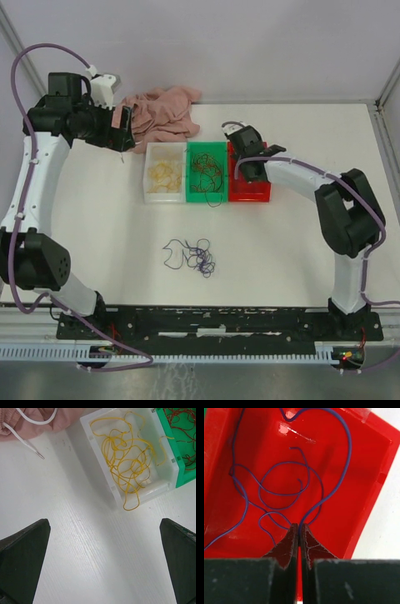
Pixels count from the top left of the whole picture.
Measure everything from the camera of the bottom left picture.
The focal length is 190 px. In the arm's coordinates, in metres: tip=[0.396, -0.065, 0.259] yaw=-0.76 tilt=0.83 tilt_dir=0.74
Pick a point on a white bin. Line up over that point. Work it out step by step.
White bin: pixel (147, 490)
Going straight down, the gripper lands at: (95, 499)
Gap right in the picture ≈ 0.095 m
Gap up in the picture ≈ 0.017 m
Picture right, in the arm's axes = (cos(yaw), sin(yaw)) = (cos(-0.76), sin(-0.76)) = (0.725, -0.689)
Picture up, in the arm's axes = (-sin(yaw), cos(yaw)) = (0.689, 0.725)
Move = gap right × picture right + gap up × picture up = 0.095 × (0.725, -0.689) + 0.017 × (0.689, 0.725) = (0.081, -0.053) m
New position = tip + move = (0.396, -0.065) + (0.081, -0.053) = (0.477, -0.118) m
Length of the move = √(0.081² + (-0.053)²) = 0.097 m
Already lined up (within 0.02 m)? 0.097 ≥ 0.02, so no
